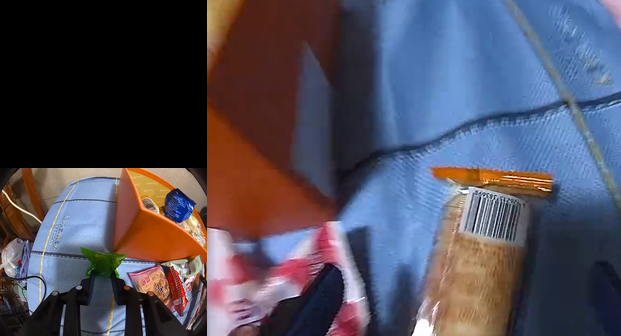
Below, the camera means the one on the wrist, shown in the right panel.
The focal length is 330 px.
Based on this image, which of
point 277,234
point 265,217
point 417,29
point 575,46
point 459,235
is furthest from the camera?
point 417,29

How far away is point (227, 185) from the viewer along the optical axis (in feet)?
0.40

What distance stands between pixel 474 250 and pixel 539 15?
0.628ft

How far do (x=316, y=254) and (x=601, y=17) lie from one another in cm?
25.1

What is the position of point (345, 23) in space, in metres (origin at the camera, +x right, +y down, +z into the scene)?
(-0.062, -0.121, 0.258)

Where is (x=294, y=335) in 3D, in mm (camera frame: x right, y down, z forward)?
(-34, 44, 76)

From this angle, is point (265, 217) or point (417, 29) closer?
point (265, 217)

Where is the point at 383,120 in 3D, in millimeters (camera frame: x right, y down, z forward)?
(-19, -28, 198)

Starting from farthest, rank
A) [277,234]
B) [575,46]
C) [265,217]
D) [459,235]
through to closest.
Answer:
1. [575,46]
2. [277,234]
3. [265,217]
4. [459,235]

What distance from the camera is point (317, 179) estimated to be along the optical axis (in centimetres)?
16.3

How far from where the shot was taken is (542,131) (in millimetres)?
174

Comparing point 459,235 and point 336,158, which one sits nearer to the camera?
point 459,235

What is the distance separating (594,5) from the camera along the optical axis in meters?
0.21

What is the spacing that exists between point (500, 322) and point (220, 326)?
0.15 meters

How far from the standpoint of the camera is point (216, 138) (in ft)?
0.32

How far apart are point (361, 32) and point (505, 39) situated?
4.41 inches

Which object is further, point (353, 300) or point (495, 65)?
point (495, 65)

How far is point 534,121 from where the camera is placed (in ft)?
0.58

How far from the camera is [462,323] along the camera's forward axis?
0.387 feet

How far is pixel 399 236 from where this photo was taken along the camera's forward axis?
16.3 centimetres

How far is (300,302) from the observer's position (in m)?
0.09

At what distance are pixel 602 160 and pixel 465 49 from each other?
117 millimetres

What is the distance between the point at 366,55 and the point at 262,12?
4.39 inches
